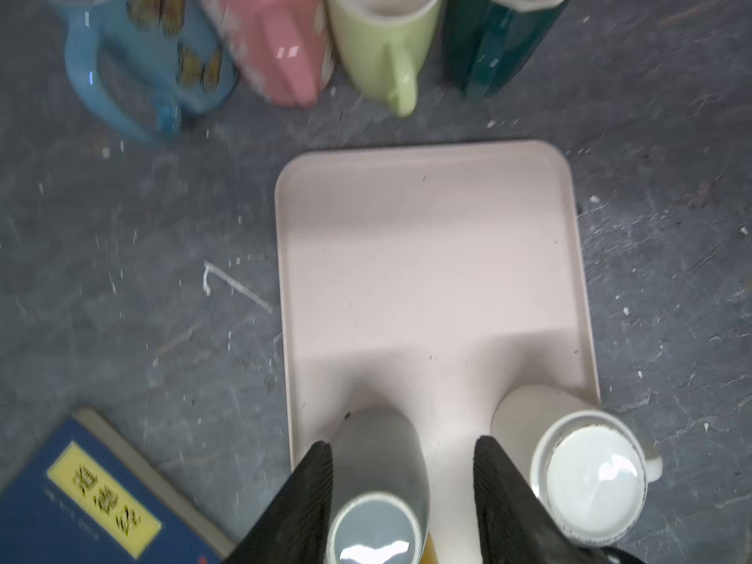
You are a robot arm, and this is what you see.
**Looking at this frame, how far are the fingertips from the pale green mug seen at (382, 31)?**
Around 23.6cm, I'd say.

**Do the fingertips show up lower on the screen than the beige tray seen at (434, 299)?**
Yes.

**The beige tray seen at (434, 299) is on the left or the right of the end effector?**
The answer is right.

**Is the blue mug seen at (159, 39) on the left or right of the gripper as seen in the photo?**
The blue mug seen at (159, 39)? left.

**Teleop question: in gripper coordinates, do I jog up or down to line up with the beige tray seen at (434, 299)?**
For pointing at the beige tray seen at (434, 299), the required vertical shift in the tool frame is down.

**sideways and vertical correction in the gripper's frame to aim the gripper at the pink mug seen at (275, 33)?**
To line the gripper up with the pink mug seen at (275, 33) in its own frame, it should move 7.6cm to the left and 12.2cm up.

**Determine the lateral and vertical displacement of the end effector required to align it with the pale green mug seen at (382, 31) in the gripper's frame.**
Move the gripper 1.3cm to the left and 12.7cm up.

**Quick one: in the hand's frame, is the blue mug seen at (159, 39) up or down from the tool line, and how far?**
In the tool frame, the vertical correction needed to align with the blue mug seen at (159, 39) is 12.3cm up.

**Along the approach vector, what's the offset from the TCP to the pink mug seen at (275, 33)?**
Something like 17.3cm.

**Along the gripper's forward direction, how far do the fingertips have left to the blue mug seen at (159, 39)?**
Roughly 19.8cm ahead of the tips.

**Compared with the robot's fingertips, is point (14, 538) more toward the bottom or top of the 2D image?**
Point (14, 538) is nearer the bottom of the 2D image than the robot's fingertips.

